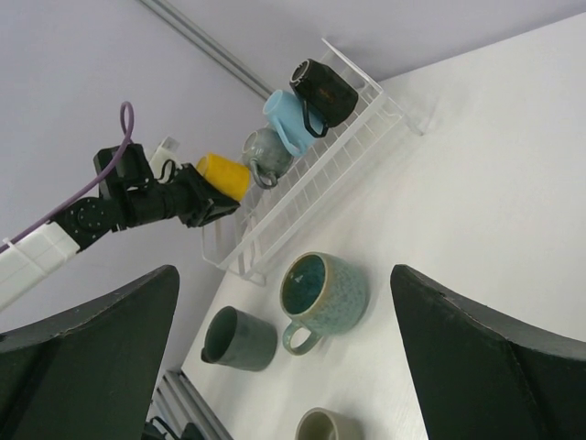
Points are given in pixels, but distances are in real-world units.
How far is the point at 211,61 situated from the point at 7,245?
2.050ft

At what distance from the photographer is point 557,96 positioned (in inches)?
16.37

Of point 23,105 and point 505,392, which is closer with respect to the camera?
point 505,392

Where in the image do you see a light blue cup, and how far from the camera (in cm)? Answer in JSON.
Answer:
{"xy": [288, 120], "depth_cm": 67.5}

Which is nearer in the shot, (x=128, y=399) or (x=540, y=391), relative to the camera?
(x=540, y=391)

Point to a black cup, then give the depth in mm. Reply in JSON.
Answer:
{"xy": [322, 90], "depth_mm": 629}

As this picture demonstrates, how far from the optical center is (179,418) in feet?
2.33

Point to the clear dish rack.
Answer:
(311, 188)

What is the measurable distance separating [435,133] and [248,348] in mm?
434

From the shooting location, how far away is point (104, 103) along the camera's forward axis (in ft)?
2.42

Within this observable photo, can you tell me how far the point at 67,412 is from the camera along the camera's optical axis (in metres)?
0.07

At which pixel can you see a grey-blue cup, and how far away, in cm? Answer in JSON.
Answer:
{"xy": [266, 154], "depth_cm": 70.5}

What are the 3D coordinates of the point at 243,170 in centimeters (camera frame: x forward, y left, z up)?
(67.1, 9.3, 9.7)

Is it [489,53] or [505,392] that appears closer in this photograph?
[505,392]

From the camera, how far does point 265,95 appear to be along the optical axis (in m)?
0.93

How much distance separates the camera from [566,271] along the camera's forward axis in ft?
1.08

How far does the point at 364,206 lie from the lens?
0.58 meters

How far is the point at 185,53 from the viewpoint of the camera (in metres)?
0.82

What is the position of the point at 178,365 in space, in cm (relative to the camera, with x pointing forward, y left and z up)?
(85.4, 27.5, -34.0)

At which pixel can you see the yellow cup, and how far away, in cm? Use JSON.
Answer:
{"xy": [222, 177], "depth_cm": 63.8}

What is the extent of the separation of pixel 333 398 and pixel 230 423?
229 mm

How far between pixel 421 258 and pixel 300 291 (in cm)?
17.8
